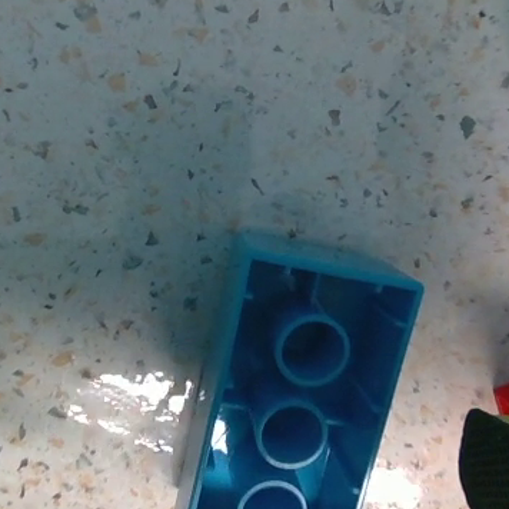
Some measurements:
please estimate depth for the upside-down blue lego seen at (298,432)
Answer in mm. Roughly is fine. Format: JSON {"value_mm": 103}
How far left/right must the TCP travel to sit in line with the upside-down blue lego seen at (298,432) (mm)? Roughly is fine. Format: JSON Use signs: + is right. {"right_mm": 13}
